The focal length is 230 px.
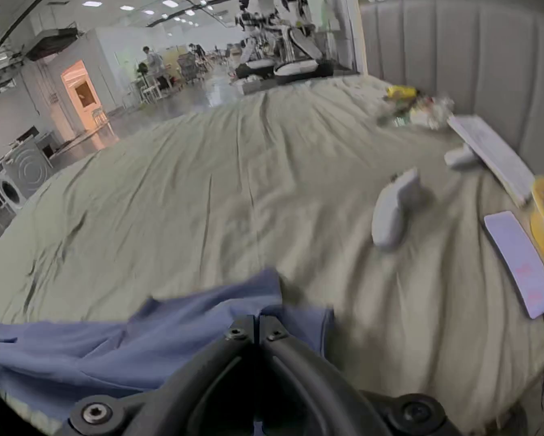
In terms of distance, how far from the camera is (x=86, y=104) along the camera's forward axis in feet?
16.093

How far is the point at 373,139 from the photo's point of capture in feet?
1.480

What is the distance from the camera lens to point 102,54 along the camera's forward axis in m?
4.202

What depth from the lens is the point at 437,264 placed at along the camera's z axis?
0.226m

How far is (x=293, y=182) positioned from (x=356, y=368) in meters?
0.302

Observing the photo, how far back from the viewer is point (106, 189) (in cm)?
55.2

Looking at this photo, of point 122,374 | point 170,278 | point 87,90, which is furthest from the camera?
point 87,90

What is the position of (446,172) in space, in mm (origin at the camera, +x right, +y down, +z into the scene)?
(321, -82, 339)

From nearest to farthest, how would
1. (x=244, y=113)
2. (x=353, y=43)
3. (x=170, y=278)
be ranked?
(x=170, y=278)
(x=244, y=113)
(x=353, y=43)

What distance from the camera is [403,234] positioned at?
274mm

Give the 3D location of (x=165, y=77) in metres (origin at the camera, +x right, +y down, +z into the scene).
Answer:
(-2.743, -3.740, 4.892)

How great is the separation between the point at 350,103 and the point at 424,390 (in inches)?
27.75

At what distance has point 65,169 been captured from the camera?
956 millimetres

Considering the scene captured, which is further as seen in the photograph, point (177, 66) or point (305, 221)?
point (177, 66)

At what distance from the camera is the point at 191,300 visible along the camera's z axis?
0.253m

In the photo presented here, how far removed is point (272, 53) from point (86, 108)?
19.245ft

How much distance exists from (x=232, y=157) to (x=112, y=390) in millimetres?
480

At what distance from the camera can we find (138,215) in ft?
1.373

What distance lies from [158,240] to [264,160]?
26.4cm

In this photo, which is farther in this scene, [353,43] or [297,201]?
[353,43]

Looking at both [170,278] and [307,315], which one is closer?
[307,315]

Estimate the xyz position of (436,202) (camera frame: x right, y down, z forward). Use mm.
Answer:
(254, -24, 297)

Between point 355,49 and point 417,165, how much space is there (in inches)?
127.85
